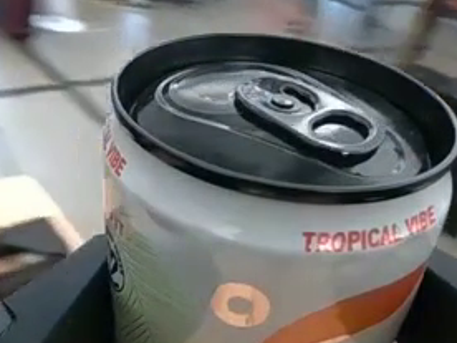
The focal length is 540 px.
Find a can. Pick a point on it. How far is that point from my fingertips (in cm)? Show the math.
Where the fingertips would meet: at (258, 254), depth ~ 10.9 cm
Can: at (280, 144), depth ~ 8.0 cm
Ahead = object depth - fingertip depth = 8.0 - 10.9 = -2.9 cm
Right of the fingertips ~ 0.1 cm
Down from the fingertips ~ -2.1 cm
Straight-line distance = sqrt(ahead**2 + right**2 + down**2) = sqrt((-2.9)**2 + 0.1**2 + (-2.1)**2) = 3.6 cm
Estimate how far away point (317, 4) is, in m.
5.26
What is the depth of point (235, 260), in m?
0.07
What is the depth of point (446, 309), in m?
0.08
